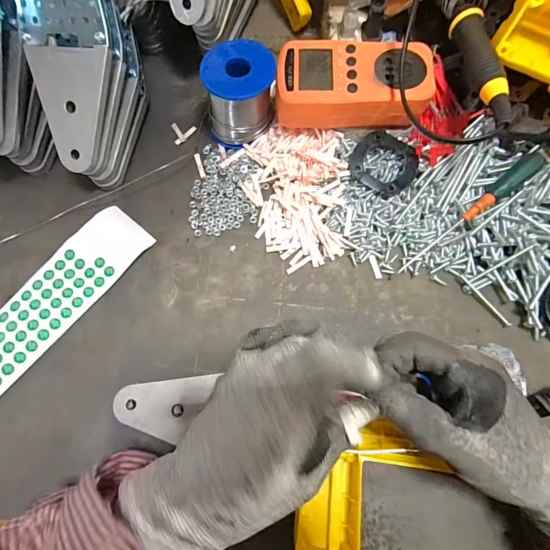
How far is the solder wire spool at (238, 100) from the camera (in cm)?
31.5
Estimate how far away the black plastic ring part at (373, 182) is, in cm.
30.4
